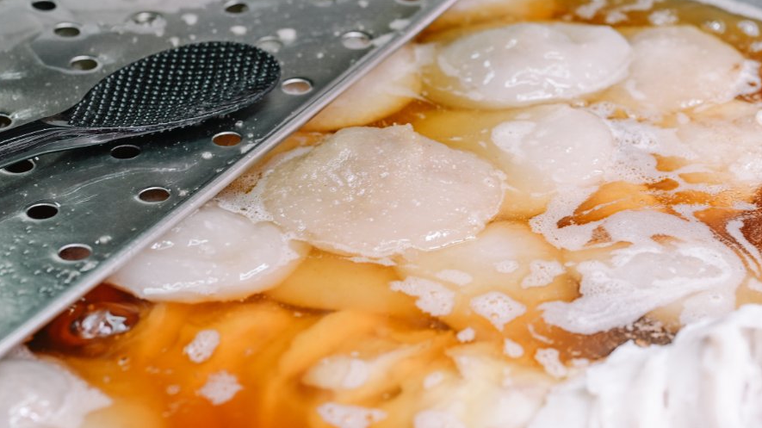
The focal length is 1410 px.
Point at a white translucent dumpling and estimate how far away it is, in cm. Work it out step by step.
Location: (382, 194)
Endpoints: (264, 194), (500, 191)
Size in pixels = √((500 − 264)² + (194 − 191)²) = 236 px
Actual size ≈ 9.0 cm
Distance from the camera = focal length × actual size / size in pixels = 1410 × 9.0 / 236 = 53.8 cm
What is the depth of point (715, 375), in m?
0.429
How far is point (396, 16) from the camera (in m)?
0.640
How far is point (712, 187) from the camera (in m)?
0.559
